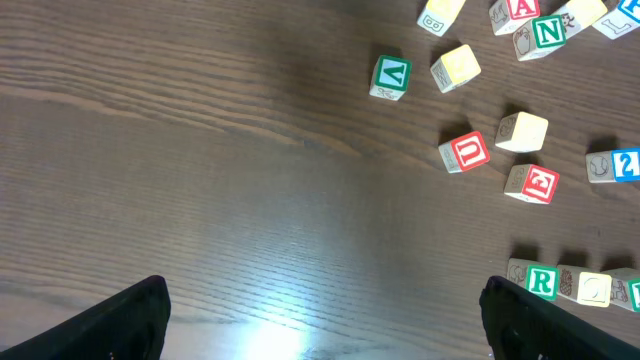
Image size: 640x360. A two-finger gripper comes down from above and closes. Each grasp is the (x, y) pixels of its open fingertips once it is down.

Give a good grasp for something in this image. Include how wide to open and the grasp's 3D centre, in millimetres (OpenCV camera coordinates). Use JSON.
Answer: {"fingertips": [[439, 126], [482, 177]], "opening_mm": 66, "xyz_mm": [136, -29, 320]}

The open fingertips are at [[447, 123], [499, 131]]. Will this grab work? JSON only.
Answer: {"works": false, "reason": "finger_hits_object"}

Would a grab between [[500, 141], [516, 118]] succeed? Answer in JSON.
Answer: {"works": false, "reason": "finger_hits_object"}

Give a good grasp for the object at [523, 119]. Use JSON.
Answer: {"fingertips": [[477, 131], [549, 139]]}

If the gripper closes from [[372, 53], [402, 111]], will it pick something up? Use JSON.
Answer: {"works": true}

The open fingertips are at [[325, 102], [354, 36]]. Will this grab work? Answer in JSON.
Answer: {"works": false, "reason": "misses"}

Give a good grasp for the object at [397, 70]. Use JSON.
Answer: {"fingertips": [[361, 76], [413, 88]]}

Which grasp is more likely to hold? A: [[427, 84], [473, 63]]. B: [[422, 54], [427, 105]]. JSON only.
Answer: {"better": "A", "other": "slips"}

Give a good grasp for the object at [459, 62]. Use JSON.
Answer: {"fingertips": [[417, 88], [482, 58]]}

